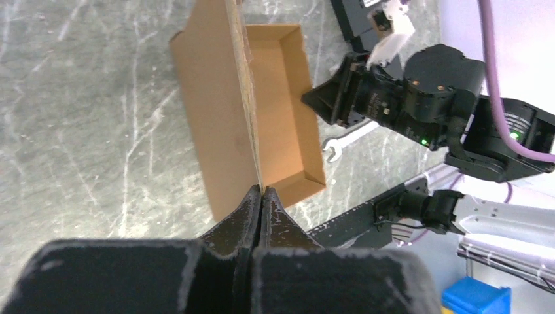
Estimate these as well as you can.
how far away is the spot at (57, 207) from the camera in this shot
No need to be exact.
It's 33 cm away.
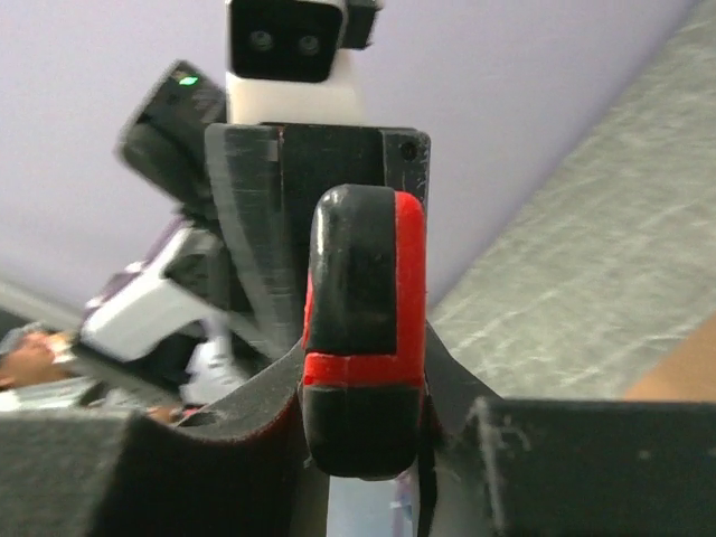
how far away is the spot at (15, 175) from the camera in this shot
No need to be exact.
It's 70 cm away.
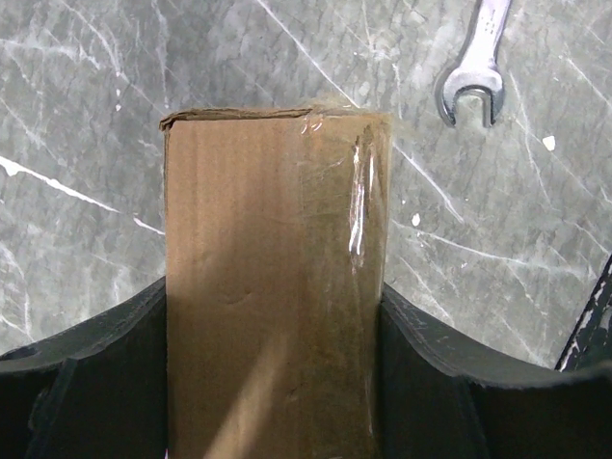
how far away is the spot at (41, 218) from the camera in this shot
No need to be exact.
It's 30 cm away.
